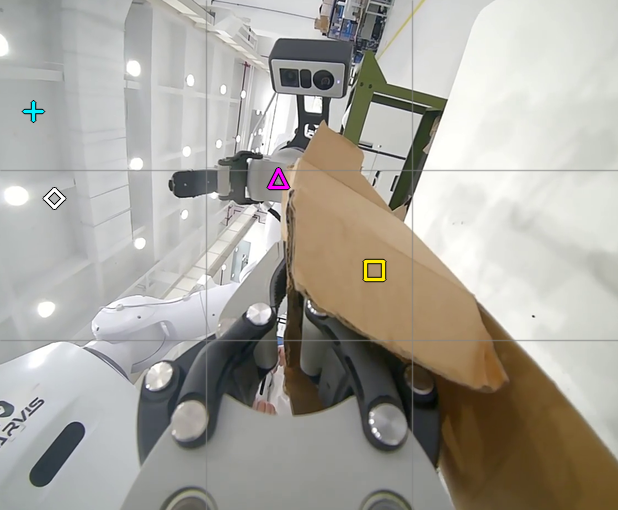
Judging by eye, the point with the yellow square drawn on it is 7.6 cm from the camera.
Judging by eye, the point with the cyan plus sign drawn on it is 265.6 cm from the camera.
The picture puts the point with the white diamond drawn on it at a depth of 315.4 cm.
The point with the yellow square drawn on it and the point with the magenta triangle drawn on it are 17.9 cm apart.
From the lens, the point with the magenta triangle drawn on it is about 23.3 cm away.
